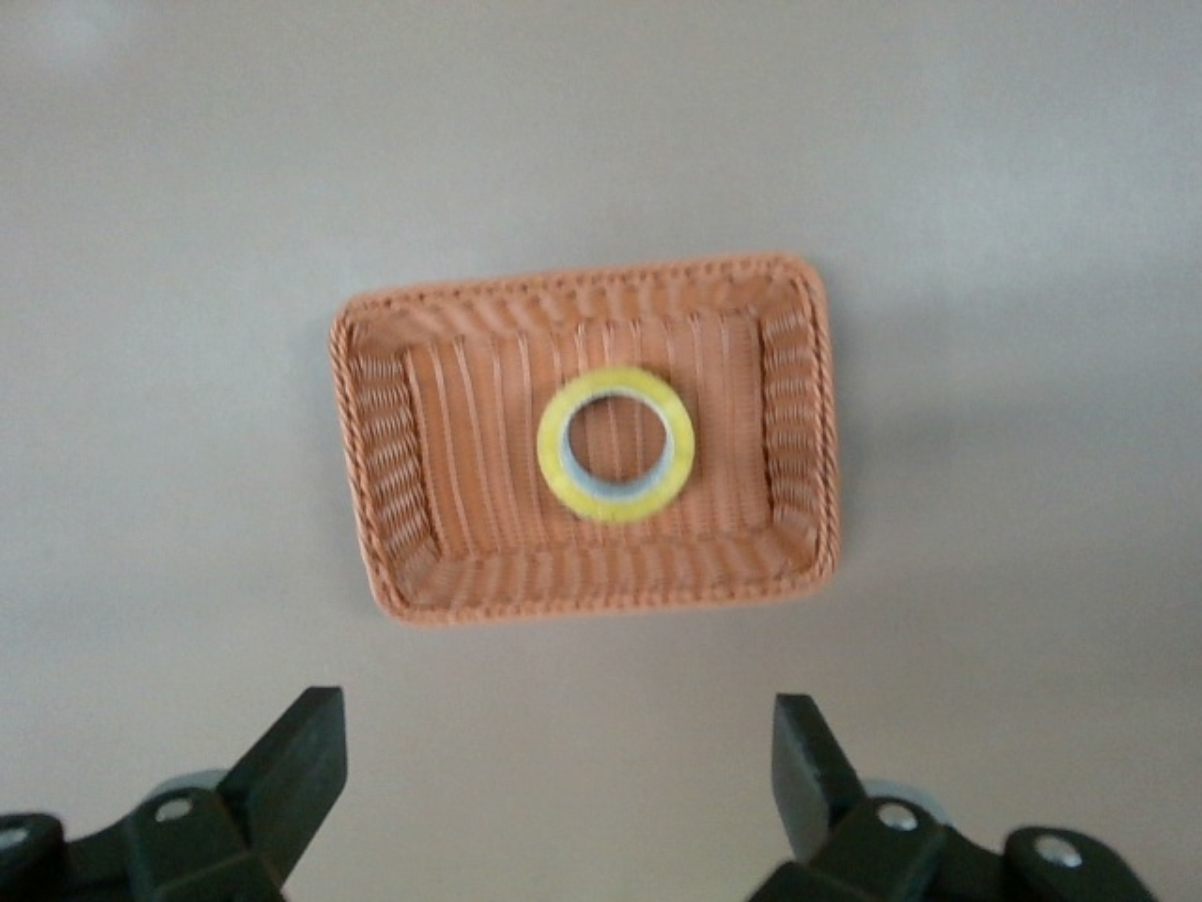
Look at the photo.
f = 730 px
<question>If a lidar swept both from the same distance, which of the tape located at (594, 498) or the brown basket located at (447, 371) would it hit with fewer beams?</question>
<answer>the tape</answer>
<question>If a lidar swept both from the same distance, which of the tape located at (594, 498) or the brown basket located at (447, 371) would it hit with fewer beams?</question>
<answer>the tape</answer>
